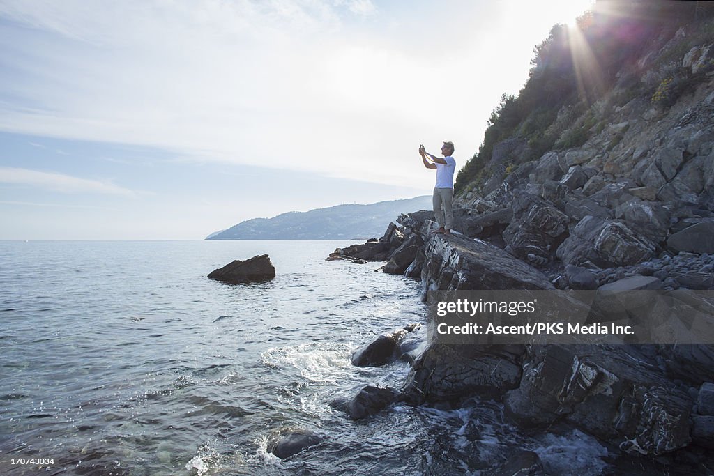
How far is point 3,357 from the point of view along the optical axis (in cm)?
1191

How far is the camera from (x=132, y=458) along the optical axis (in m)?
6.59

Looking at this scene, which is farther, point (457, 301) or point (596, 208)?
point (596, 208)

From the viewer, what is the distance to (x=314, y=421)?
782 cm

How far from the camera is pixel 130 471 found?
623 cm

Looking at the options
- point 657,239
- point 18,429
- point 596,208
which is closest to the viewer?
point 18,429

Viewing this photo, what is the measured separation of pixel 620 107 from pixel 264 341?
2643 cm

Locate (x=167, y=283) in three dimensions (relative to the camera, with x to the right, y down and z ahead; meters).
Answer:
(-16.68, 3.99, 32.62)

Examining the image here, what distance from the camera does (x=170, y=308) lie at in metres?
20.6

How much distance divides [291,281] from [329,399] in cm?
2460

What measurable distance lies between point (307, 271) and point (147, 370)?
3166 cm

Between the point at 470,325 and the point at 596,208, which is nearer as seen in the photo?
the point at 470,325

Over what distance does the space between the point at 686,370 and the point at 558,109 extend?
3481cm

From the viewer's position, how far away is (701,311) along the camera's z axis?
742 centimetres

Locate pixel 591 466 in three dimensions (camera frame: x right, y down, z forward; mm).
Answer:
(3793, 3697, 5984)

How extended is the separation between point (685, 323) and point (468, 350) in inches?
167

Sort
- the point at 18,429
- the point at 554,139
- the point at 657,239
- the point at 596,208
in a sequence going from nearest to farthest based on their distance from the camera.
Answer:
the point at 18,429 < the point at 657,239 < the point at 596,208 < the point at 554,139

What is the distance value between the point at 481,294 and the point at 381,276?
75.3 feet

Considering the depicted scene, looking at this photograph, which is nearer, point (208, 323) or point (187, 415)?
point (187, 415)

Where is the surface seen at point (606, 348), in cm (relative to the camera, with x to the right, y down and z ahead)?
(500, 221, 743)

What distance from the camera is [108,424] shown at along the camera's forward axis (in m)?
7.78

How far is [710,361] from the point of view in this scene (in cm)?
673

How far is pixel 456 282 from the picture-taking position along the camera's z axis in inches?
396
